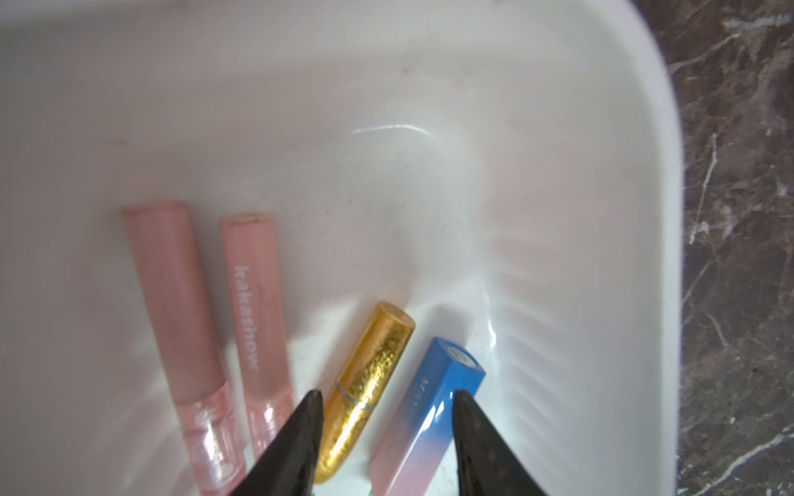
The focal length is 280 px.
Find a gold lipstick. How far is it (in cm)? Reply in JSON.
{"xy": [381, 343], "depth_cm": 10.5}
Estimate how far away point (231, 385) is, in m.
0.11
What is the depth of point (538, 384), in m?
0.12
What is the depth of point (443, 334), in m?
0.13
